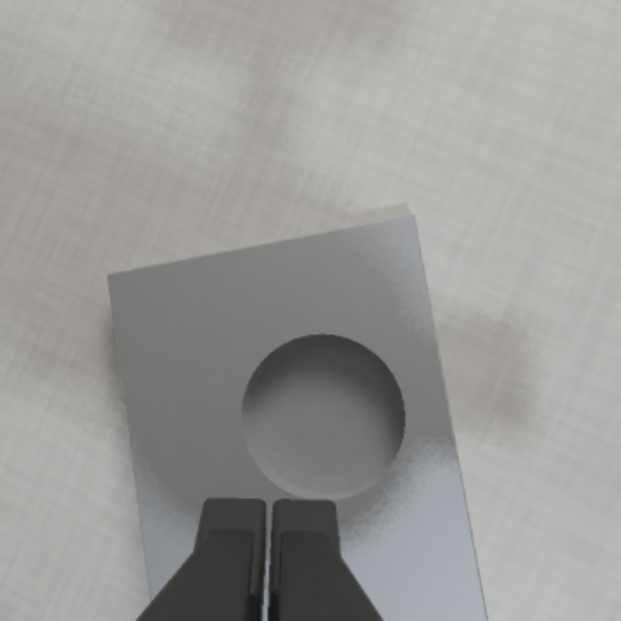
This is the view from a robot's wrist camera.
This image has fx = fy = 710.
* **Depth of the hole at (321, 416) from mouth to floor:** 1 centimeter
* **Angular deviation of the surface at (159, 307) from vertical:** 90 degrees
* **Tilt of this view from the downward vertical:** 9 degrees
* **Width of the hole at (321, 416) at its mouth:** 4 centimeters
